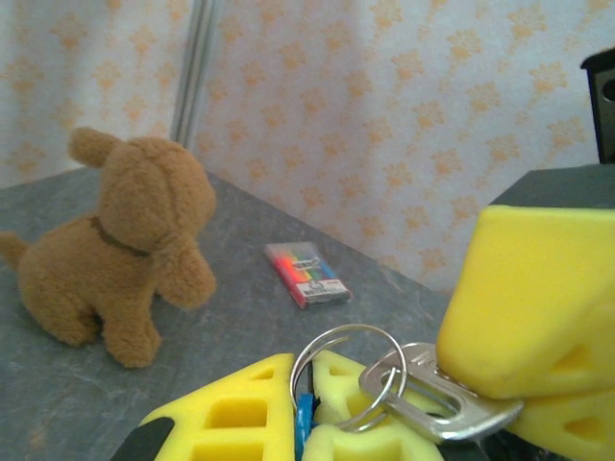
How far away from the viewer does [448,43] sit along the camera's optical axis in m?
0.630

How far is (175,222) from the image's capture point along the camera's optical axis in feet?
1.142

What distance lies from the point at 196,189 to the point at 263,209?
16.45 inches

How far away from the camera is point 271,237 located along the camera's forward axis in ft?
2.283

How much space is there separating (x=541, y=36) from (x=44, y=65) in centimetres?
74.6

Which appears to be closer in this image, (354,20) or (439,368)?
(439,368)

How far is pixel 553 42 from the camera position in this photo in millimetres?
580

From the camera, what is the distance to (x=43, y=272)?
14.35 inches

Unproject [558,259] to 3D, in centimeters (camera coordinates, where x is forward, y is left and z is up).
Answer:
(5.6, -3.9, -0.4)

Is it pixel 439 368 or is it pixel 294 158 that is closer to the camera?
pixel 439 368

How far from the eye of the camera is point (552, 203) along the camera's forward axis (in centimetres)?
6.7

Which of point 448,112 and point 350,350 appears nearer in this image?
point 350,350

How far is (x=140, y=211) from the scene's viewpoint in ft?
1.108

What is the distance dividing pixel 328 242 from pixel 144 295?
42.7 cm

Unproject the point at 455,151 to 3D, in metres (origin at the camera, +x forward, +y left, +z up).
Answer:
(0.685, -0.277, 0.146)

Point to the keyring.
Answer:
(346, 329)

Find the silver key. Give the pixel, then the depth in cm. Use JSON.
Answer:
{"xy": [439, 399], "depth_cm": 6.5}

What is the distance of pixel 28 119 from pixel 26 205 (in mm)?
127

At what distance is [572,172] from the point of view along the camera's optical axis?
0.081m
